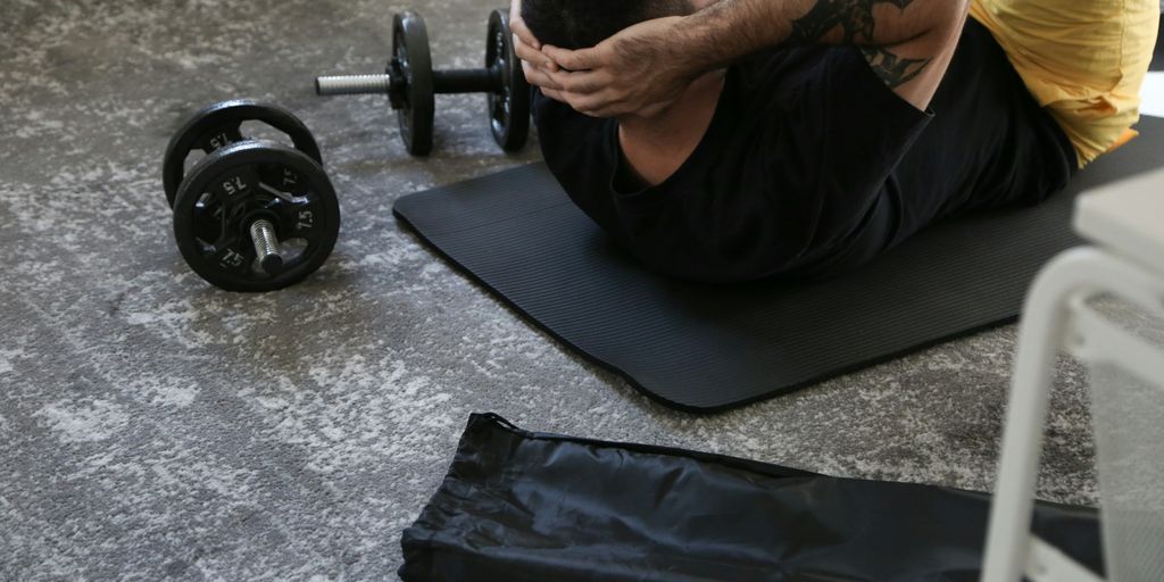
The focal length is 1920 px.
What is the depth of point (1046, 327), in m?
1.409
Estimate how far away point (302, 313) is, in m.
2.331
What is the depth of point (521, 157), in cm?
273.7
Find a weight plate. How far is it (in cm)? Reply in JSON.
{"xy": [251, 200], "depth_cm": 231.0}
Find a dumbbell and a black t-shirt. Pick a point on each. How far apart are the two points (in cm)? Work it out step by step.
Dumbbell: pixel (430, 83), depth ≈ 263.2 cm
Black t-shirt: pixel (819, 164), depth ≈ 214.0 cm
Offset across the image ≈ 49.5 cm
Depth offset = 263.2 - 214.0 = 49.2 cm
Straight-line distance = √(offset across the image² + depth offset²) = √(49.5² + 49.2²) = 69.8 cm
